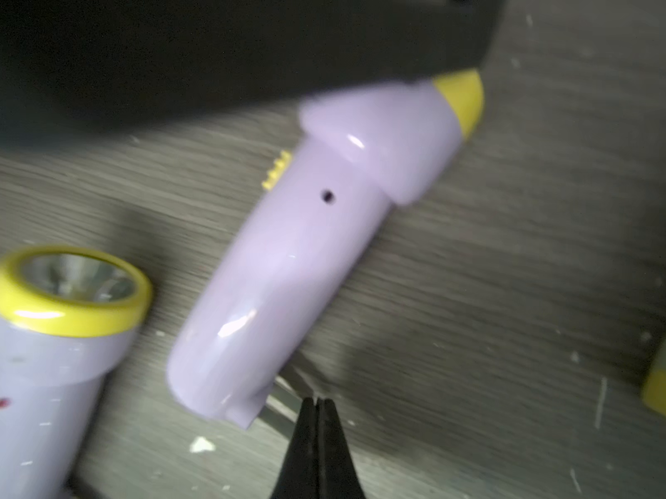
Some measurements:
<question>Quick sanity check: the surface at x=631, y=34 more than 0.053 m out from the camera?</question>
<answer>yes</answer>
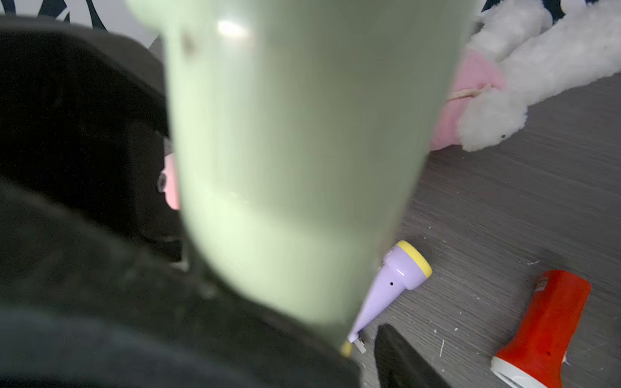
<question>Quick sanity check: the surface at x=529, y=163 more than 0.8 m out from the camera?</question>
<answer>no</answer>
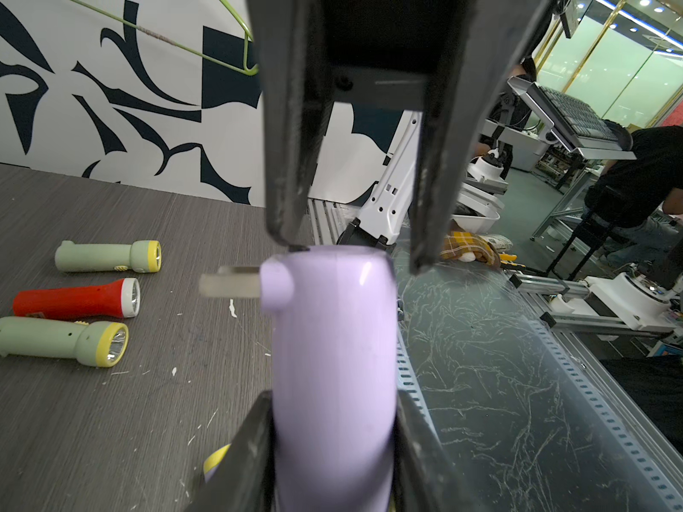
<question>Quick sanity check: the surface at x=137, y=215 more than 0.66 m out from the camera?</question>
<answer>no</answer>
